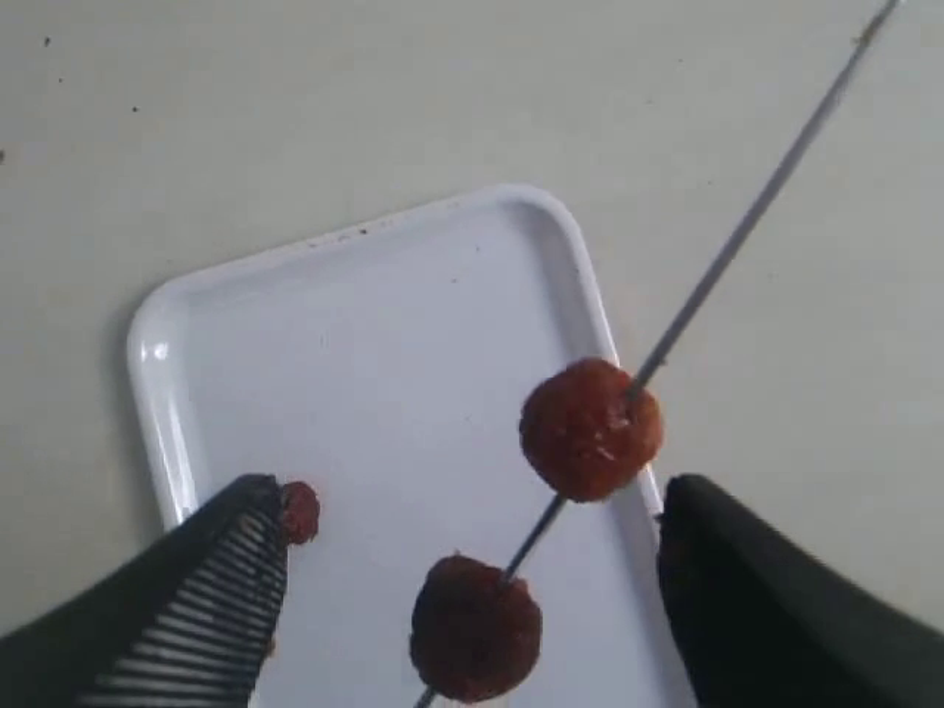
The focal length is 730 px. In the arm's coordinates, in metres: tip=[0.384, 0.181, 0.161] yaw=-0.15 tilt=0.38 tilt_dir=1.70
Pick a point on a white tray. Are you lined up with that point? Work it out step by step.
White tray: pixel (362, 362)
Going straight down, the gripper lands at: (512, 413)
Error right in the picture ≈ -0.063 m
Error up in the picture ≈ 0.020 m
Picture right, in the arm's axes = (cos(yaw), sin(yaw)) = (cos(-0.15), sin(-0.15)) = (0.989, -0.149)
Picture up, in the arm's axes = (-sin(yaw), cos(yaw)) = (0.149, 0.989)
Move = error right × picture right + error up × picture up = -0.063 × (0.989, -0.149) + 0.020 × (0.149, 0.989) = (-0.059, 0.029) m
Goal = tip + move = (0.384, 0.181) + (-0.059, 0.029) = (0.325, 0.210) m
Distance to move = √((-0.059)² + 0.029²) = 0.066 m
Lined up (within 0.02 m)? 0.066 ≥ 0.02, so no
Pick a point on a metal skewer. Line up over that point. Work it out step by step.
Metal skewer: pixel (814, 124)
Going straight down, the gripper lands at: (512, 413)
Error right in the picture ≈ 0.118 m
Error up in the picture ≈ 0.117 m
Picture right, in the arm's axes = (cos(yaw), sin(yaw)) = (cos(-0.15), sin(-0.15)) = (0.989, -0.149)
Picture up, in the arm's axes = (-sin(yaw), cos(yaw)) = (0.149, 0.989)
Move = error right × picture right + error up × picture up = 0.118 × (0.989, -0.149) + 0.117 × (0.149, 0.989) = (0.134, 0.098) m
Goal = tip + move = (0.384, 0.181) + (0.134, 0.098) = (0.518, 0.279) m
Distance to move = √(0.134² + 0.098²) = 0.166 m
Lined up before moving (within 0.02 m)? 0.166 ≥ 0.02, so no
